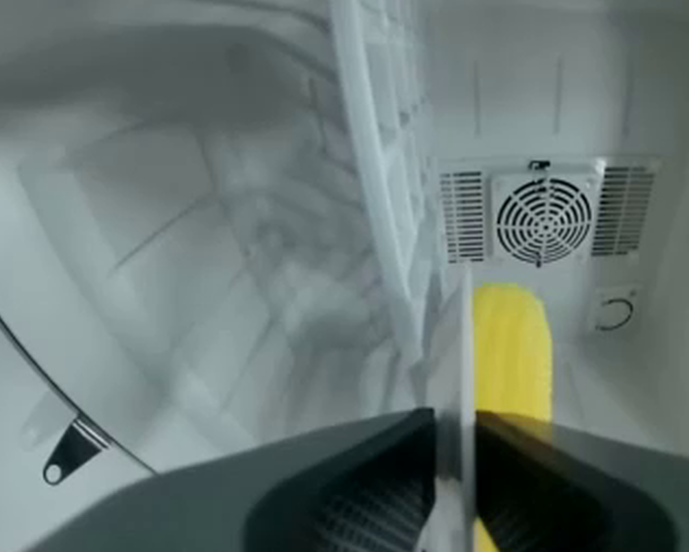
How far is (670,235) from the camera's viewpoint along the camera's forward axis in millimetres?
196

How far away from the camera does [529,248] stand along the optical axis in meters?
0.251

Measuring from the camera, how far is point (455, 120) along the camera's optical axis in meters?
0.214

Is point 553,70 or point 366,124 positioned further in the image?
point 553,70

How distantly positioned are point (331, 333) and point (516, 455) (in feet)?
1.050

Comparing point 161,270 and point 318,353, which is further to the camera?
point 318,353

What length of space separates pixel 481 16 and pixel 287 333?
33.2 cm

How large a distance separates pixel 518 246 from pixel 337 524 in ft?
0.830

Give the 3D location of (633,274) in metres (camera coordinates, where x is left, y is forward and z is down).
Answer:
(-0.273, 0.234, 0.004)

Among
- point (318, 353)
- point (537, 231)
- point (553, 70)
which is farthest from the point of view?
point (318, 353)

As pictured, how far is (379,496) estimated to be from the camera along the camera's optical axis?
0.081 meters

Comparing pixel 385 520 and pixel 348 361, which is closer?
pixel 385 520

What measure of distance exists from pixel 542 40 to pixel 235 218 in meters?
0.271

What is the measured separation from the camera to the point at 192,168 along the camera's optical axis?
23.8cm

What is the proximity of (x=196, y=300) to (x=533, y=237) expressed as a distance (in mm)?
268

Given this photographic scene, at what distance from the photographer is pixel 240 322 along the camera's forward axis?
11.54 inches

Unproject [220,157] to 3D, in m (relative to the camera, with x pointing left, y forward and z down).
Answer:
(0.101, 0.260, -0.090)

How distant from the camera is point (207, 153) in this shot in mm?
248

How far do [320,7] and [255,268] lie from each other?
0.217 m

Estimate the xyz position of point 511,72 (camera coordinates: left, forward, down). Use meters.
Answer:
(-0.105, 0.179, -0.142)

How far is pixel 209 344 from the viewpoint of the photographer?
10.14 inches

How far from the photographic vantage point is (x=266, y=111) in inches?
9.94

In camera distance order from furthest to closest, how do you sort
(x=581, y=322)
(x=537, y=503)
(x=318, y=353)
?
(x=318, y=353), (x=581, y=322), (x=537, y=503)
